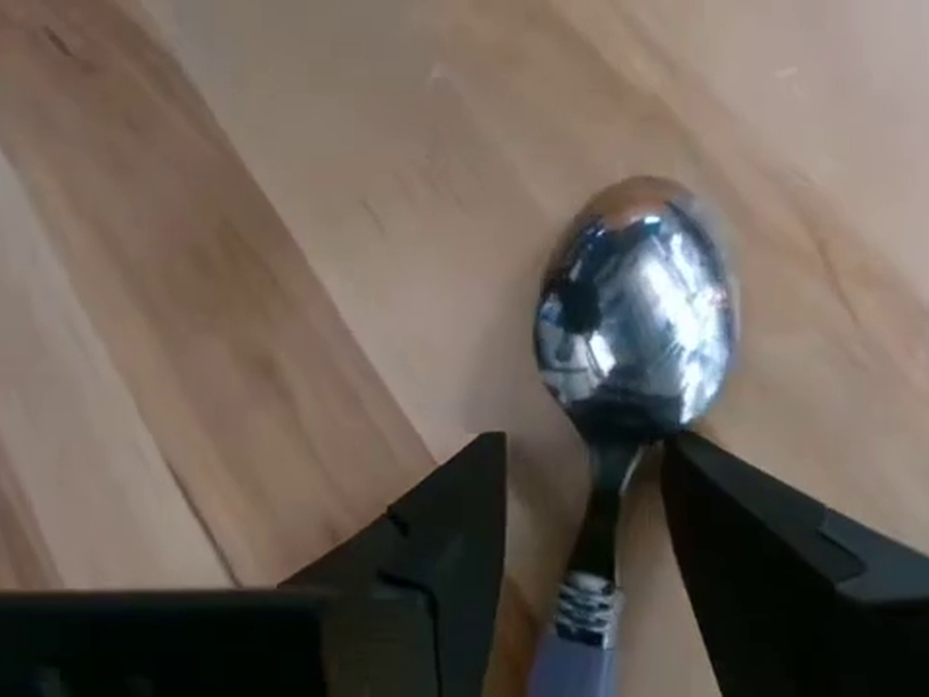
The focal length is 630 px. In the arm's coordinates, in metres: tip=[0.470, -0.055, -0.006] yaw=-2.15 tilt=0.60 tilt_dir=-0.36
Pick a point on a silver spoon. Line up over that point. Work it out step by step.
Silver spoon: at (631, 339)
Spot straight below the gripper: (597, 457)
Offset right in the picture ≈ 0.007 m
Offset up in the picture ≈ 0.017 m
Picture right, in the arm's axes = (cos(yaw), sin(yaw)) = (cos(-2.15), sin(-2.15)) = (-0.547, -0.837)
Picture up, in the arm's axes = (-sin(yaw), cos(yaw)) = (0.837, -0.547)
Move = offset right · picture right + offset up · picture up = 0.007 · (-0.547, -0.837) + 0.017 · (0.837, -0.547) = (0.010, -0.015) m
Target = tip + move = (0.470, -0.055) + (0.010, -0.015) = (0.480, -0.070) m
Length of the move = √(0.010² + (-0.015)²) = 0.018 m
Lined up to begin with (within 0.02 m)? 0.018 < 0.02, so yes
